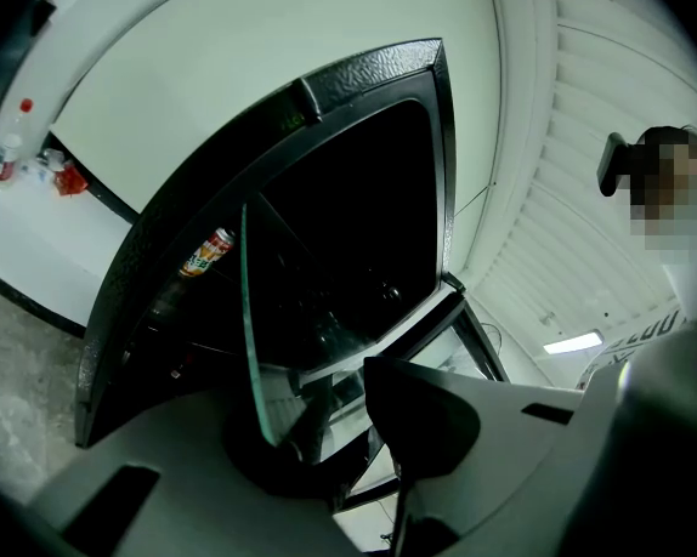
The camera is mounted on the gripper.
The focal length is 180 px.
Tell me if the spot at (466, 319) is farther away than the can at (207, 254). Return a boolean.
Answer:
true
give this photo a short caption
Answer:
a gripper reaches toward a black-framed case with a glass pane and a colorful can inside.
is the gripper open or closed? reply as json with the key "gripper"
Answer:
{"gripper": "open"}
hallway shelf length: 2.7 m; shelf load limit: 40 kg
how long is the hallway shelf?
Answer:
2.7 m
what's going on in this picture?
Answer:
a wide-angle view shows a gripper by a dark case with a black frame and glass, with a can inside, a red-capped bottle off to the left and a person with a blurred face on the right.
